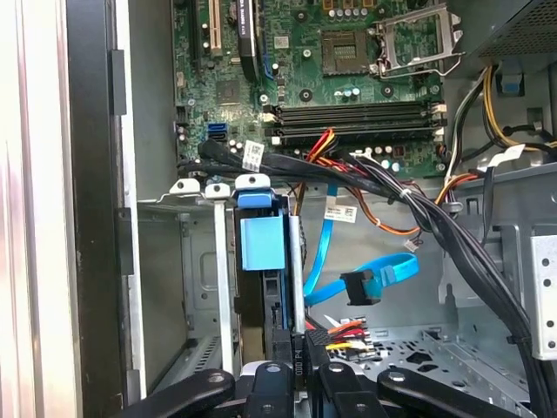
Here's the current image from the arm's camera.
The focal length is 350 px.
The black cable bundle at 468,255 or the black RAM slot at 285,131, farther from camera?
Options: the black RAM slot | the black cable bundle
the black RAM slot
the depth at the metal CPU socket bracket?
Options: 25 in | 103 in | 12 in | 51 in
12 in
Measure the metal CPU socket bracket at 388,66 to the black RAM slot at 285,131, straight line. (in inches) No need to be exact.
4 in
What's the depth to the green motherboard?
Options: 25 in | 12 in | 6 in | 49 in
12 in
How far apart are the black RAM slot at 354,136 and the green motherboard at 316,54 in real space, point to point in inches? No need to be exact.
4 in
